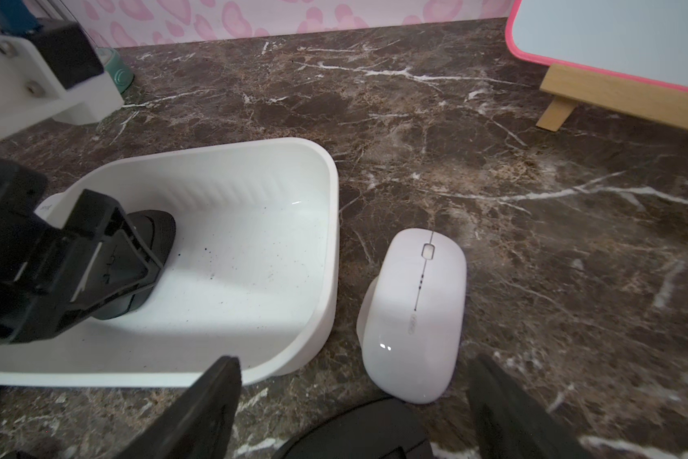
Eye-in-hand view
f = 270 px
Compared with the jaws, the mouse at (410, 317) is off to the right.
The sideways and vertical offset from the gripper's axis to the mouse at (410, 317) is 36 millimeters to the right and 39 millimeters down.
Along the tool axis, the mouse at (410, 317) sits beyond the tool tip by 62 millimeters.
